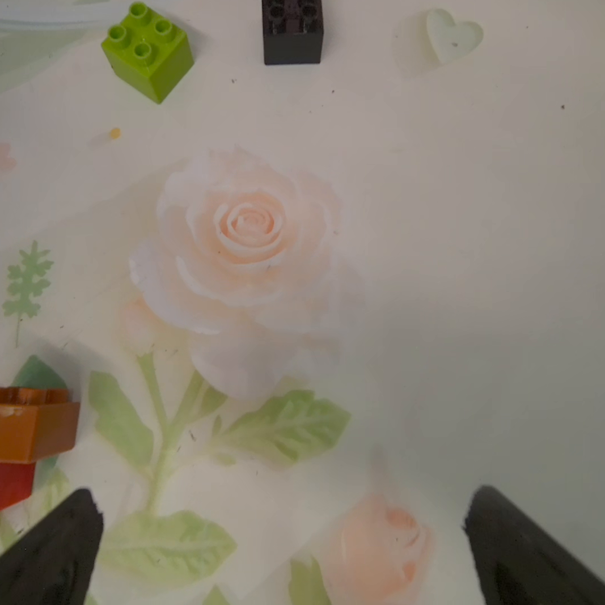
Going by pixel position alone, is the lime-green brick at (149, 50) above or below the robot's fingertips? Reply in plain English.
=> The lime-green brick at (149, 50) appears above the robot's fingertips in the picture.
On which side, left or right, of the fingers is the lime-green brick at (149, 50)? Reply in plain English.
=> In this image, the lime-green brick at (149, 50) sits on the gripper's left.
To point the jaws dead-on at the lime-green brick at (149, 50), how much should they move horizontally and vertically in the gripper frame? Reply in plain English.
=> To line the gripper up with the lime-green brick at (149, 50) in its own frame, it should move 6.8 centimetres to the left and 10.0 centimetres up.
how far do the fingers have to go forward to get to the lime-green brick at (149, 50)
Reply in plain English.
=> The forward offset of the lime-green brick at (149, 50) from the gripper's fingertips along the gripper's axis is 15.4 centimetres.
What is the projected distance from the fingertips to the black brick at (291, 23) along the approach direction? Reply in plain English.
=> Ignoring sideways offset, the black brick at (291, 23) is ahead of the fingertips along the gripper's axis by 17.2 centimetres.
